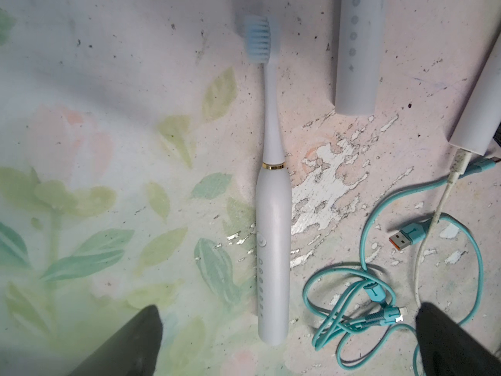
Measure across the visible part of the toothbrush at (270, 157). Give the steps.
Physical size ≈ 21.2 cm
Edges: (264, 16), (278, 345)
Size in the image = √((278 - 264)² + (345 - 16)²) = 329 px
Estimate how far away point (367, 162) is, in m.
0.194
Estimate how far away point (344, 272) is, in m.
0.220
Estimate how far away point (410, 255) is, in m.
0.243
